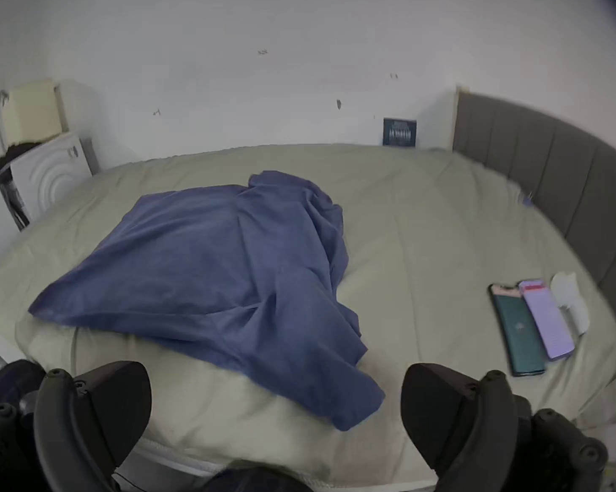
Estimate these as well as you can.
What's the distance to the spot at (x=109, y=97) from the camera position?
0.923 metres

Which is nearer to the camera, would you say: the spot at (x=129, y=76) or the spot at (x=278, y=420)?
the spot at (x=278, y=420)

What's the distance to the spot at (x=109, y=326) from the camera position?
0.248 metres

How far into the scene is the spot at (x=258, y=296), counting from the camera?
0.309 metres

